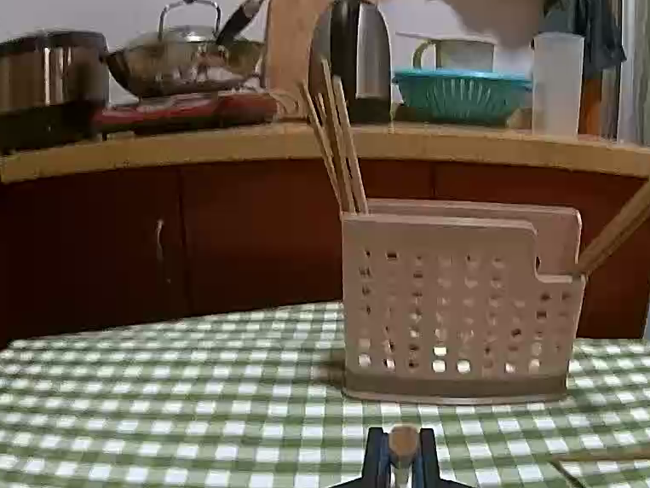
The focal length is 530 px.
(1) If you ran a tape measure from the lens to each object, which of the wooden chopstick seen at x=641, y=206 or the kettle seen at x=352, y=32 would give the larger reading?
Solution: the kettle
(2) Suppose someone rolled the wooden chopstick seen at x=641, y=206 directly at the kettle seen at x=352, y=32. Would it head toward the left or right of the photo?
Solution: left
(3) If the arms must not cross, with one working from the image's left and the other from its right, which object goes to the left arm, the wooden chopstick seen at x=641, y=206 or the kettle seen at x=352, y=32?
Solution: the kettle
